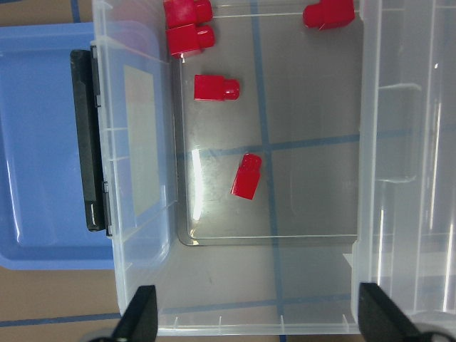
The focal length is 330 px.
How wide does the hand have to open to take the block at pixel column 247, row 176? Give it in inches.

about 1.3 inches

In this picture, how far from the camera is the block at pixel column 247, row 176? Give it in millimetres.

about 440 millimetres

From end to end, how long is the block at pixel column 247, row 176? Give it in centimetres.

about 6.0 centimetres

